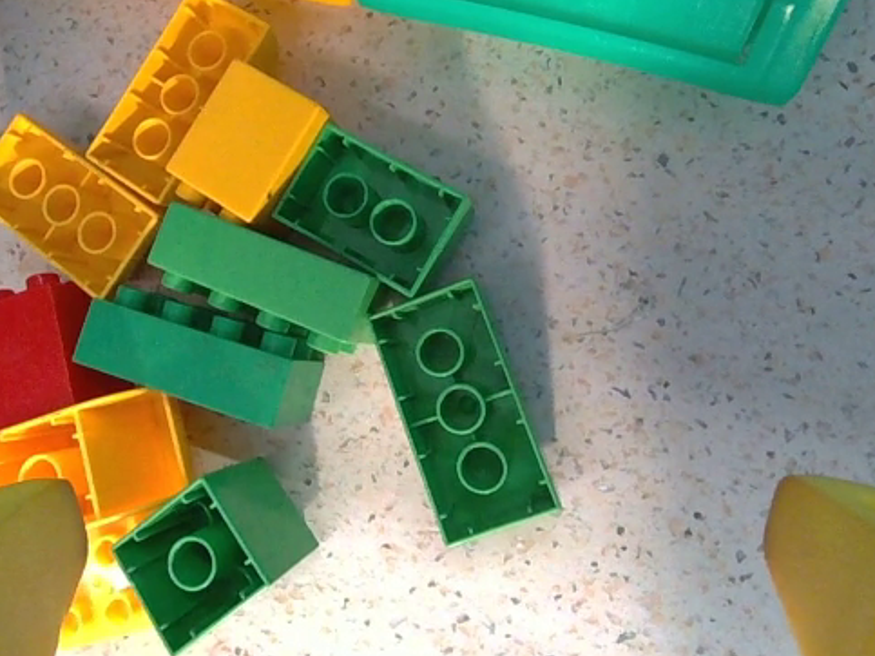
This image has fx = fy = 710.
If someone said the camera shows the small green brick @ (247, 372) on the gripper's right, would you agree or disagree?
disagree
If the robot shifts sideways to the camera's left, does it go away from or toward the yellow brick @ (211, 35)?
toward
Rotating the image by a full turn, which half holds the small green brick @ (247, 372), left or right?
left
